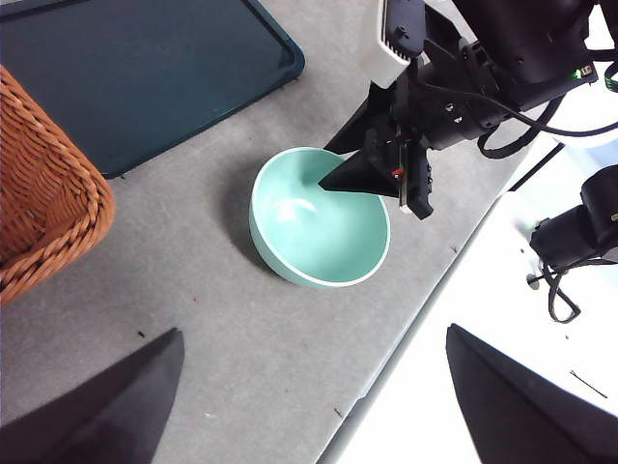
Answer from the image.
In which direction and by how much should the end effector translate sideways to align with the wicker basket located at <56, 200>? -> left: 16.5 centimetres
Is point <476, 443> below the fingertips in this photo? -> yes
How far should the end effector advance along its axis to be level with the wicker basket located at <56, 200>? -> approx. 16.3 centimetres
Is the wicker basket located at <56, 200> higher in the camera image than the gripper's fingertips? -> yes
